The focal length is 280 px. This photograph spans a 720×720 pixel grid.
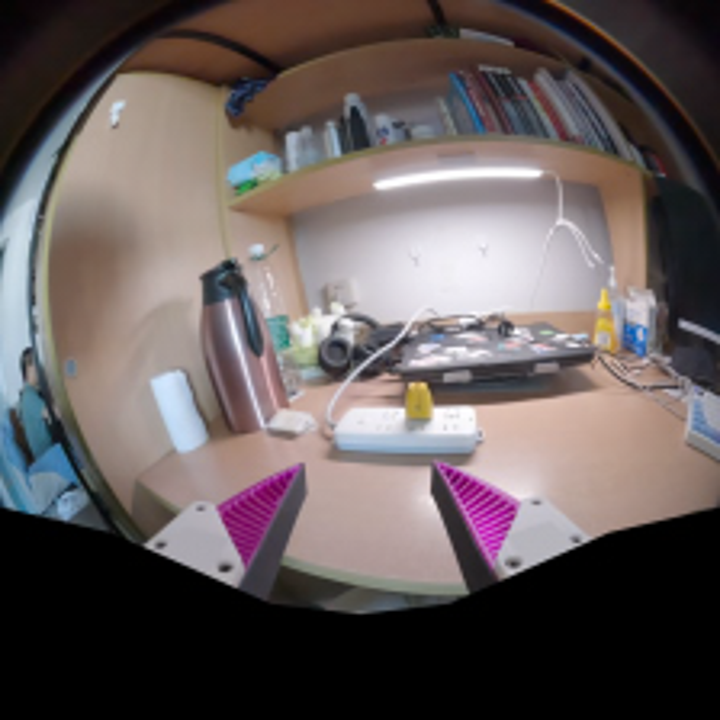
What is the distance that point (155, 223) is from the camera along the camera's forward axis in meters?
0.375

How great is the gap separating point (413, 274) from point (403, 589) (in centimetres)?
82.9

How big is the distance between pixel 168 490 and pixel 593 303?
1172 mm

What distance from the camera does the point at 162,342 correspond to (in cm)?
40.8

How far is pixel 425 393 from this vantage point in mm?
334

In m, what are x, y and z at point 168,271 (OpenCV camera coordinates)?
(-0.362, -0.165, 0.419)

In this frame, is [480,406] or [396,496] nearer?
[396,496]

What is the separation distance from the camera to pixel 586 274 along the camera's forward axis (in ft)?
2.157

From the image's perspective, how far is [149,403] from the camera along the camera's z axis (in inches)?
14.53

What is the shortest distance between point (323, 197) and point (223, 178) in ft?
0.902

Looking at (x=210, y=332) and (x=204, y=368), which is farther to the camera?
(x=204, y=368)

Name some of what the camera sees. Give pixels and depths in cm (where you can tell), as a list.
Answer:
- dark red thermos [236,348]: 41.1 cm
- white cable [384,351]
- dark tray [483,339]: 52.7 cm
- white power strip [409,429]: 32.6 cm
- small yellow charger [419,403]: 33.9 cm
- wooden desk [355,477]: 30.1 cm

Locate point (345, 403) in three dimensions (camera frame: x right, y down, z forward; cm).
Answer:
(-2.7, 7.8, 49.5)

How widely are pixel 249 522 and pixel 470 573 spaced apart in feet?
0.291

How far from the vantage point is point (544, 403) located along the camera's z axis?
0.359 m

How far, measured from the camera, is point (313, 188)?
56.4 cm

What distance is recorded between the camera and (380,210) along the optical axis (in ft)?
2.657
